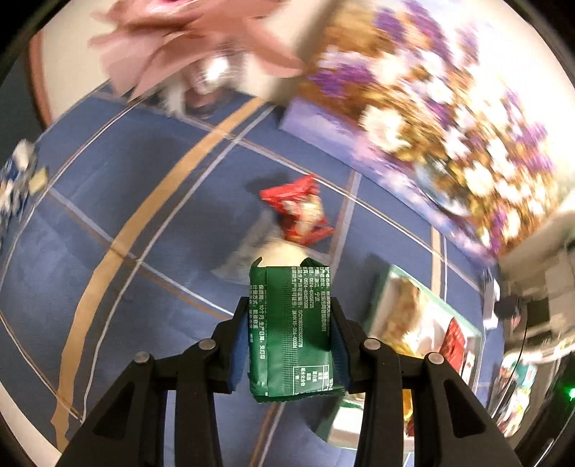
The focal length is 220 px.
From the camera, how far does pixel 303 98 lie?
293 millimetres

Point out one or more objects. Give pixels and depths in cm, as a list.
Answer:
- green snack packet (293, 332): 9.8 cm
- bun (280, 252): 21.5 cm
- tray (381, 287): 25.0 cm
- red snack (300, 214): 22.8 cm

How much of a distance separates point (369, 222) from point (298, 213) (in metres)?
0.15

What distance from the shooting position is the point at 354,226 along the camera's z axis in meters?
0.31

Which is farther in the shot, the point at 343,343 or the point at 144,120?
the point at 144,120

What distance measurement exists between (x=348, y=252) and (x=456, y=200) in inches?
10.15

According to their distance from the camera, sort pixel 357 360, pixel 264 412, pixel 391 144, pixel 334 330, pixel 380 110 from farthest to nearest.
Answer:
pixel 391 144 > pixel 380 110 > pixel 264 412 > pixel 334 330 > pixel 357 360

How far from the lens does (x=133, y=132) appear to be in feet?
0.85

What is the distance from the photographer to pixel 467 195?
0.30m

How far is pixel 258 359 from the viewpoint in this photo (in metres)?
0.10

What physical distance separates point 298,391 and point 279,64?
0.31 metres

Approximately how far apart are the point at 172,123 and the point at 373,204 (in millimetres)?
361

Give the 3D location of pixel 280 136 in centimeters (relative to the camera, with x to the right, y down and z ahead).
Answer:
(-1.0, -18.6, 33.9)

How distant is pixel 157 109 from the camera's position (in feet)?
0.95

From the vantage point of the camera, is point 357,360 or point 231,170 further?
point 231,170

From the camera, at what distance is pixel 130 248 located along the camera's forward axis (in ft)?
0.66

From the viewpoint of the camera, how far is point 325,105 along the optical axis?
29.1 cm

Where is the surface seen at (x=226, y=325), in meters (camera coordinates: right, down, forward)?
(-0.026, 0.034, 0.089)
